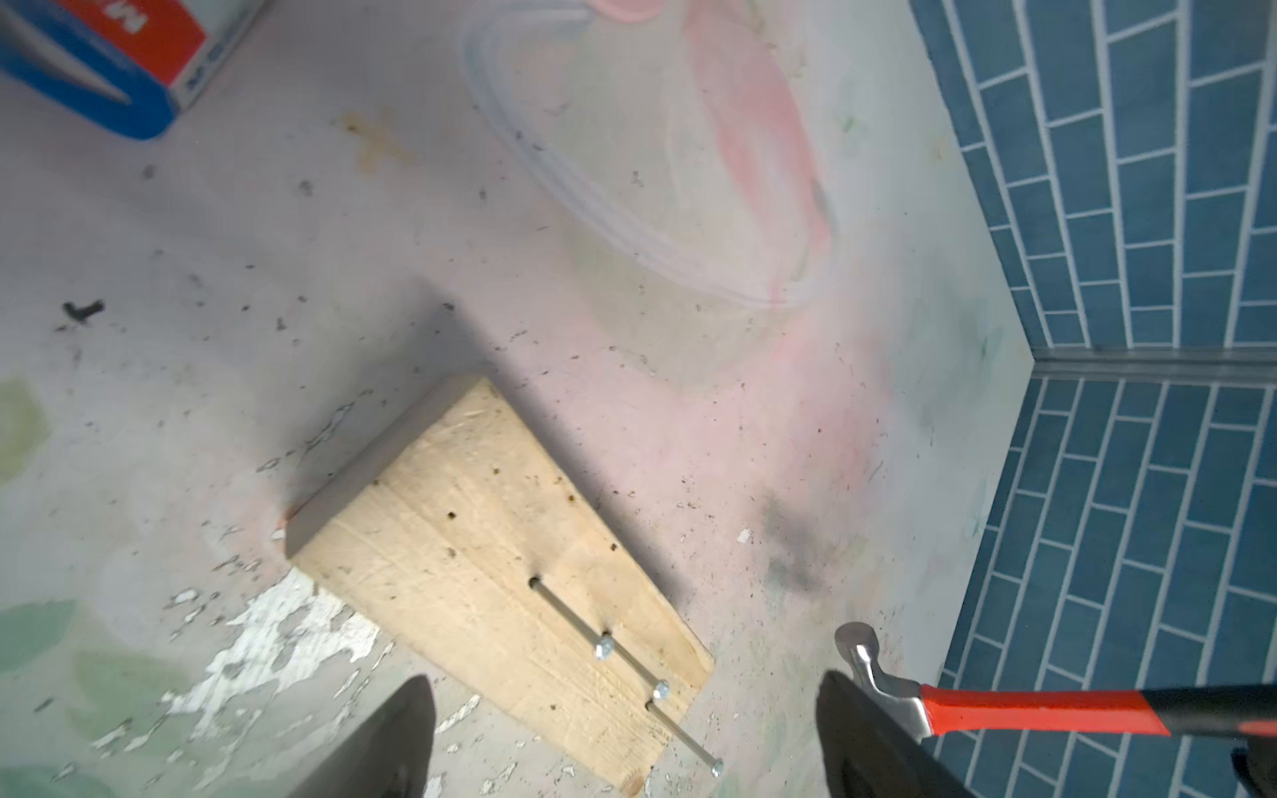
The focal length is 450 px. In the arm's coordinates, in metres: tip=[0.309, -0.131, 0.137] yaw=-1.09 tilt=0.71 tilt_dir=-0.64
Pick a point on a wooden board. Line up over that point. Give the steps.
Wooden board: pixel (454, 513)
Going straight down, the gripper lands at: (480, 542)
Offset right in the image ≈ -0.007 m
Offset up in the image ≈ 0.012 m
Image right, in the arm's axes = (cos(yaw), sin(yaw)) = (cos(-1.09), sin(-1.09)) = (0.462, -0.887)
Image up, in the arm's axes = (-sin(yaw), cos(yaw)) = (0.887, 0.462)
Move = offset right · image right + offset up · image up = -0.007 · (0.462, -0.887) + 0.012 · (0.887, 0.462) = (0.007, 0.012) m
Target = tip + move = (0.309, -0.131) + (0.007, 0.012) = (0.316, -0.119) m
Distance to move = √(0.007² + 0.012²) = 0.014 m
Lined up before the move (within 0.02 m)? 0.014 < 0.02, so yes
